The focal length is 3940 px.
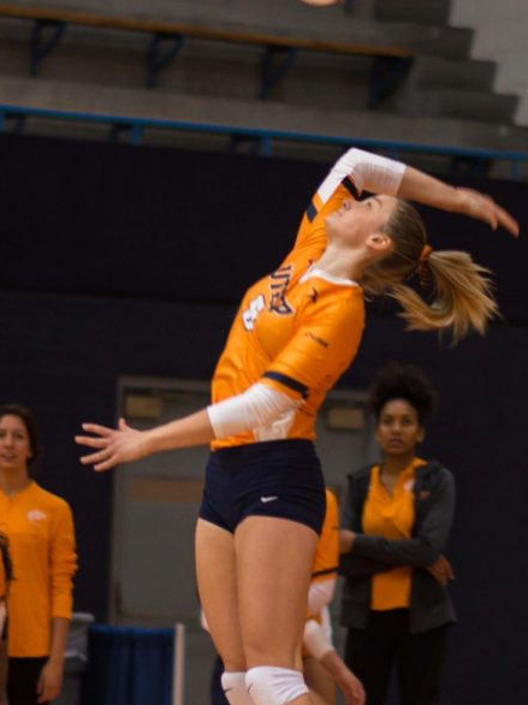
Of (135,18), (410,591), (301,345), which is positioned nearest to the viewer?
(301,345)

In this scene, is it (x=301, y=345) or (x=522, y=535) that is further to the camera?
(x=522, y=535)

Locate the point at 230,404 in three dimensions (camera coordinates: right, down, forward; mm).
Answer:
(-88, 136, 10241)

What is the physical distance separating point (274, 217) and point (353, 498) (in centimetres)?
995

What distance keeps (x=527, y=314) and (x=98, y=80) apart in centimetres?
464

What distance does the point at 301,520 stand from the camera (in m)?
10.5

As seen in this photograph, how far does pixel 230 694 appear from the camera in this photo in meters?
10.8

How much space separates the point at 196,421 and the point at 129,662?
10.2 metres

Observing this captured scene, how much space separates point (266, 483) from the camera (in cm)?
1052

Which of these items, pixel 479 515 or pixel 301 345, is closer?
pixel 301 345

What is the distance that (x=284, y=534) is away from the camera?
10.4 metres

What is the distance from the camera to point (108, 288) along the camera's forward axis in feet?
84.5

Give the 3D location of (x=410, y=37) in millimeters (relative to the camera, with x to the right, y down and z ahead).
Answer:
(1224, -2625, 32936)

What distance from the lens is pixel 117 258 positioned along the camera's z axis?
1013 inches

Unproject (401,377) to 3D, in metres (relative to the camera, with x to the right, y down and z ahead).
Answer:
(0.56, 0.10, 16.12)

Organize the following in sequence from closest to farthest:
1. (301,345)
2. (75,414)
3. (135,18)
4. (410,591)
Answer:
(301,345), (410,591), (75,414), (135,18)

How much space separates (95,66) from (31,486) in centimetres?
1445

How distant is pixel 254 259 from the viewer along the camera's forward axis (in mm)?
26266

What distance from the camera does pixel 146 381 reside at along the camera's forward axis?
26.0 m

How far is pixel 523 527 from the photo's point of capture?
27.5 metres

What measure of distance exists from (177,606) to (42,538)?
33.4 feet

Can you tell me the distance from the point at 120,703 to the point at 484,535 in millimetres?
7483
